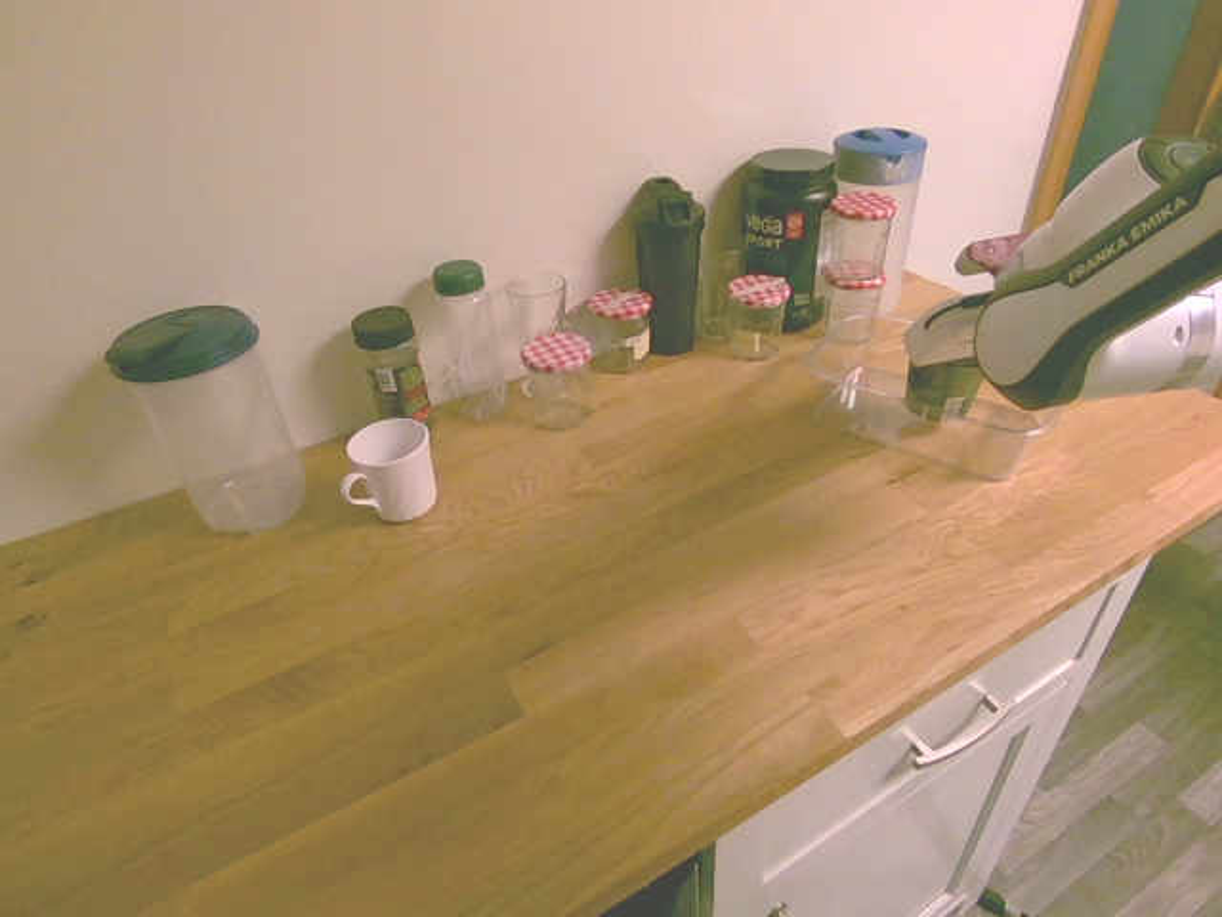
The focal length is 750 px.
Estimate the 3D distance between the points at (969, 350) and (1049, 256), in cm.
12.3
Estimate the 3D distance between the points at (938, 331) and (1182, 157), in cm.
21.2
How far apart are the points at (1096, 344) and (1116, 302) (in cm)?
3.5
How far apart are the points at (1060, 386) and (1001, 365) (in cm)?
4.2
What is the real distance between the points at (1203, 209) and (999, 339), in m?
0.148
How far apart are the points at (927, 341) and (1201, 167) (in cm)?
29.7
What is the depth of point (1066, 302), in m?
0.487
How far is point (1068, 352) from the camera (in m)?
0.493
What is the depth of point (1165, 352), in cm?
50.7
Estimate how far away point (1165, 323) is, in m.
0.502
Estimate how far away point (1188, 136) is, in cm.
52.1
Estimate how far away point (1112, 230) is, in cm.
45.4
